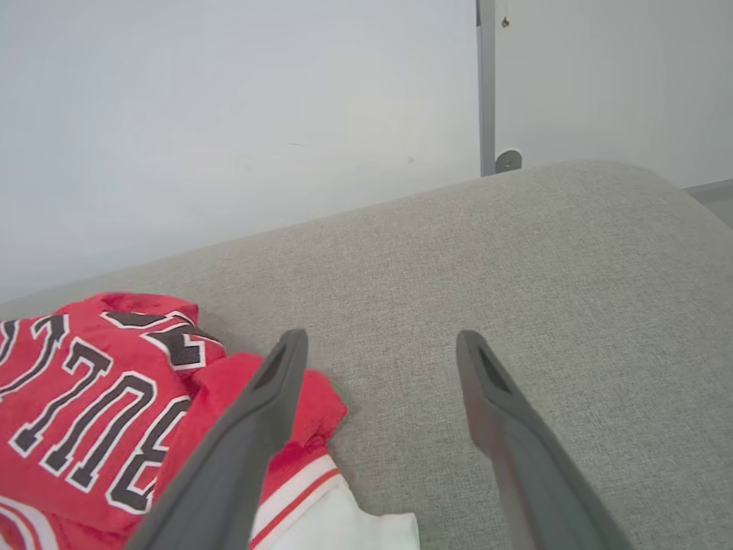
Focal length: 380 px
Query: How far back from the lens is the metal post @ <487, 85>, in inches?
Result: 19.1 inches.
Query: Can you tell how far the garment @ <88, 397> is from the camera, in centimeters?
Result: 20.5 centimeters.
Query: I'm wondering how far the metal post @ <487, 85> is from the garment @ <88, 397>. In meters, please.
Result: 0.522 meters.
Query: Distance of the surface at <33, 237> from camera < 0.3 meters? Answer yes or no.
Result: No.
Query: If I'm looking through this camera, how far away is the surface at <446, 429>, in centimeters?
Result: 21.7 centimeters.
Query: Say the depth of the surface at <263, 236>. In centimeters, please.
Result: 41.9 centimeters.
